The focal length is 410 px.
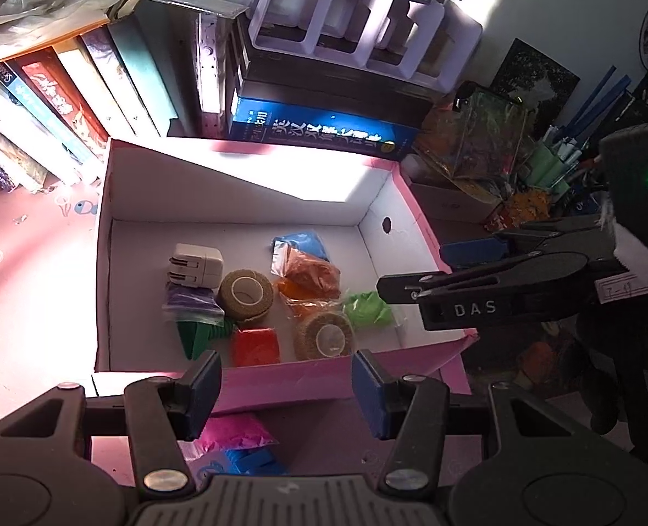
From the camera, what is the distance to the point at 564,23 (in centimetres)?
50.0

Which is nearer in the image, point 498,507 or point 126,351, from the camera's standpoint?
point 498,507

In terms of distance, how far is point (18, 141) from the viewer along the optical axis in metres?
0.31

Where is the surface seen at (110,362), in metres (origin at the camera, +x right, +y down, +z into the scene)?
(-0.168, 0.080, 0.289)

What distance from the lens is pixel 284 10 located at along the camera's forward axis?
1.348 ft

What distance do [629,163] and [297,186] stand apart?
0.32m

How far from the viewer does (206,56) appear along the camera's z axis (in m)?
0.34

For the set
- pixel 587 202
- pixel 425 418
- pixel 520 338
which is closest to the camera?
pixel 425 418

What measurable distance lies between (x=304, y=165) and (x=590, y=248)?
27.0cm

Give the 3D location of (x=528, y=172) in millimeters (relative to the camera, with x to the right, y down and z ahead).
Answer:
(363, -158, 649)

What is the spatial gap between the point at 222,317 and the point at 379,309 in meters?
0.16

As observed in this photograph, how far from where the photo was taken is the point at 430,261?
0.37 meters

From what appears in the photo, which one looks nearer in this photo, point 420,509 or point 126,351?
point 420,509

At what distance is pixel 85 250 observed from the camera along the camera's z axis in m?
0.34

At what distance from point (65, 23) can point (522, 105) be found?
58.4 cm

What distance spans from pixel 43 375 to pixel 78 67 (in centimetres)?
26.2

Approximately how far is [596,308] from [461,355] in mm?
234

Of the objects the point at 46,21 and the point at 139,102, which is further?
the point at 139,102

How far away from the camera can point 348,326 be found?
1.163ft

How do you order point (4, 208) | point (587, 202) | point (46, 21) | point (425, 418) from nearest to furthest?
1. point (425, 418)
2. point (46, 21)
3. point (4, 208)
4. point (587, 202)

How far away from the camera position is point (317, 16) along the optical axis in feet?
1.17

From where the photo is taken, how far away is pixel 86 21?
23.5 cm

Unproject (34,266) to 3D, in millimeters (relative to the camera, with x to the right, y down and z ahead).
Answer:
(-262, 3, 308)
